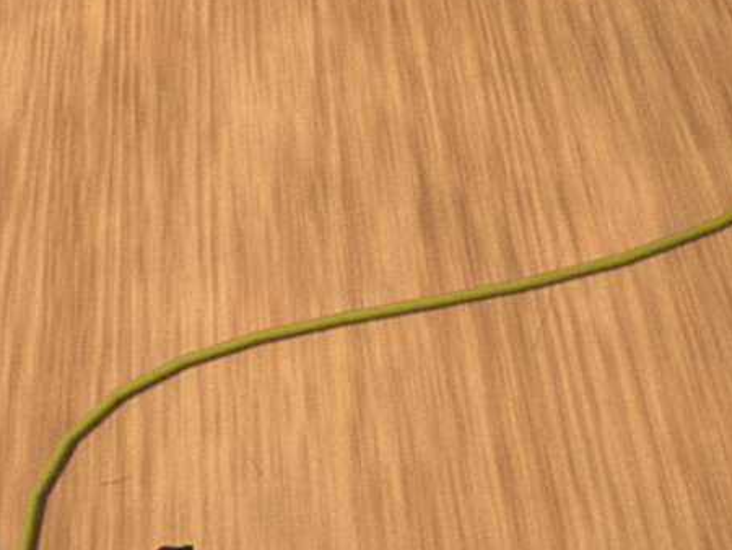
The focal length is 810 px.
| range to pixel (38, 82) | 10.0 in. |
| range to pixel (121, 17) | 10.3 in. |
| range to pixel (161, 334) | 8.3 in. |
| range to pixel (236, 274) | 8.5 in. |
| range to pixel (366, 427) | 7.6 in. |
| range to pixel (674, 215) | 8.2 in. |
